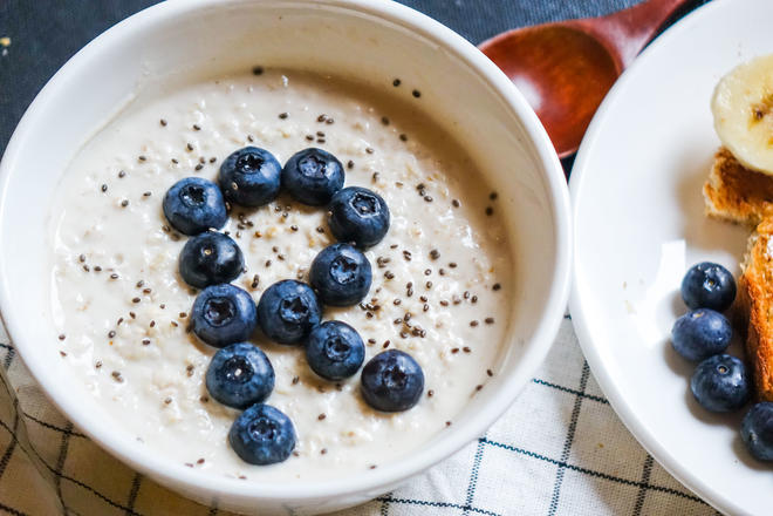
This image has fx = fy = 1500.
The span of the blueberry at (240, 375) from edge to edge is 0.6 in.
Relative to the camera, the blueberry at (240, 375) sits at a depth of 14.1 in.
